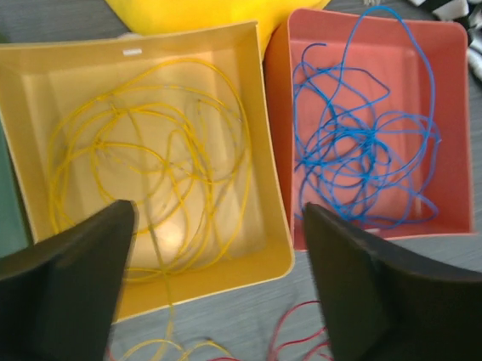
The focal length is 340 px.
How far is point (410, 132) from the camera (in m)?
0.36
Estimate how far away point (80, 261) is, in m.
0.09
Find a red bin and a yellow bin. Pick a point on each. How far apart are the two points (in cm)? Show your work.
Red bin: pixel (455, 132), depth ~ 31.9 cm
Yellow bin: pixel (276, 243), depth ~ 29.1 cm
Gap in the image plane ~ 20.4 cm
Depth gap = 31.9 - 29.1 = 2.8 cm
Distance = sqrt(gap in the image plane**2 + depth gap**2) = sqrt(20.4**2 + 2.8**2) = 20.6 cm
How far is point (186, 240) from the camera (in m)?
0.30
